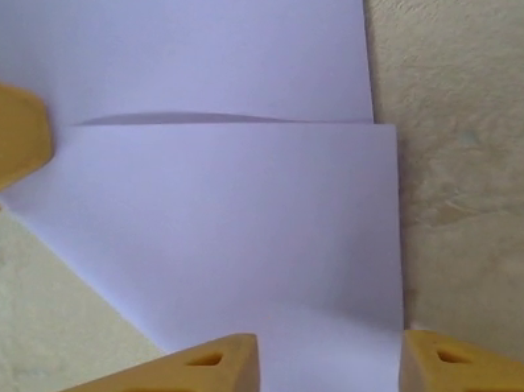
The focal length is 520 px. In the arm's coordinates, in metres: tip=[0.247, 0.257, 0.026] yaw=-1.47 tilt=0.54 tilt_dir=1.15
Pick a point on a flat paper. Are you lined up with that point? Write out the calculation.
Flat paper: at (213, 237)
Spot straight below the gripper: (367, 318)
Gap right in the image ≈ -0.039 m
Gap up in the image ≈ 0.011 m
Image right, in the arm's axes = (cos(yaw), sin(yaw)) = (cos(-1.47), sin(-1.47)) = (0.101, -0.995)
Image up, in the arm's axes = (-sin(yaw), cos(yaw)) = (0.995, 0.101)
Move = gap right * image right + gap up * image up = -0.039 * (0.101, -0.995) + 0.011 * (0.995, 0.101) = (0.007, 0.040) m
New position = tip + move = (0.247, 0.257) + (0.007, 0.040) = (0.254, 0.297) m
Length of the move = sqrt(0.007^2 + 0.040^2) = 0.041 m
Lined up (within 0.02 m)? 0.041 >= 0.02, so no
